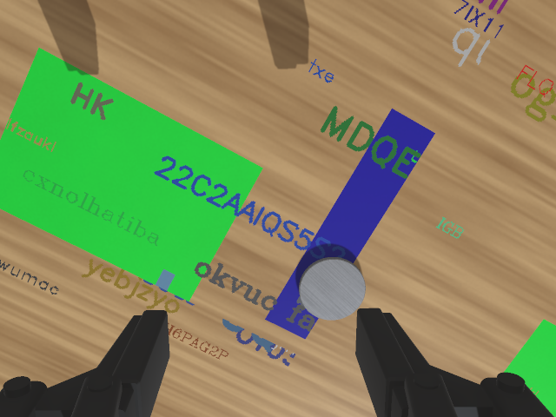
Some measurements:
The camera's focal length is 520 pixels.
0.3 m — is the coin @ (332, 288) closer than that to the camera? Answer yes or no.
Yes.

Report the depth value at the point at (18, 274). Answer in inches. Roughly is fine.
6 in.

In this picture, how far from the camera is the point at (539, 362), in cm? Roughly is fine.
17 cm.

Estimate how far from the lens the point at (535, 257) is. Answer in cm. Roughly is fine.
16 cm.

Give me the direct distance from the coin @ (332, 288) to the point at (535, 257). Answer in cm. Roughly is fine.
6 cm.

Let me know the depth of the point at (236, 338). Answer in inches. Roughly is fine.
6 in.

